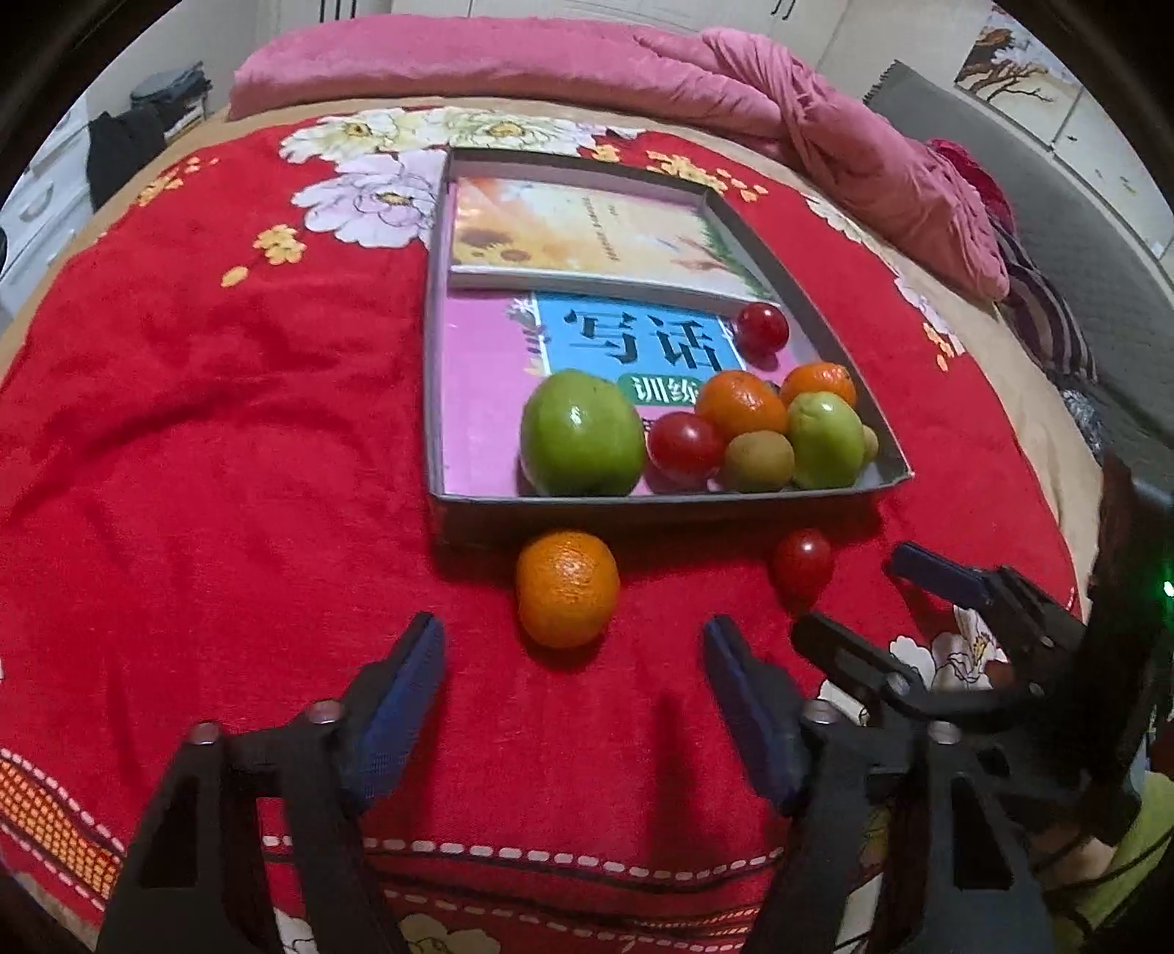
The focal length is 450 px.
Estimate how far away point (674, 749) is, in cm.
13.9
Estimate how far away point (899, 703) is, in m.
0.094
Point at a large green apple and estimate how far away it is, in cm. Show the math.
Pixel: (580, 428)
Edges: (520, 432), (643, 432)
Size in pixels = 643 - 520 = 123 px
Real size ≈ 4.1 cm
Distance = focal length * real size / size in pixels = 450 * 4.1 / 123 = 15.0 cm
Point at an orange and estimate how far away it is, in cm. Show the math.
Pixel: (569, 577)
Edges: (567, 530), (567, 648)
Size in pixels = 648 - 530 = 118 px
Real size ≈ 3.7 cm
Distance = focal length * real size / size in pixels = 450 * 3.7 / 118 = 14.1 cm
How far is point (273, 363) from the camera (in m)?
0.168
